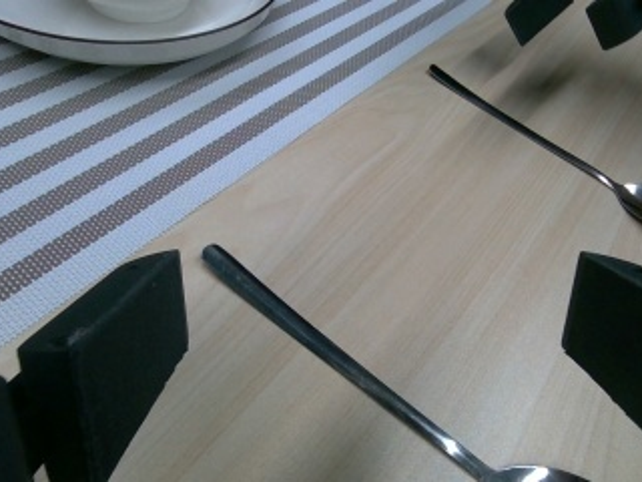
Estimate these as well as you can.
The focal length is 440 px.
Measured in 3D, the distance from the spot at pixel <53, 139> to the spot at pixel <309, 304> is 14 cm.
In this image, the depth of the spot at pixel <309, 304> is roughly 17 cm.
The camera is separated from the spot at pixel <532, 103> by 28 cm.
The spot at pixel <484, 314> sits 18 cm from the camera.
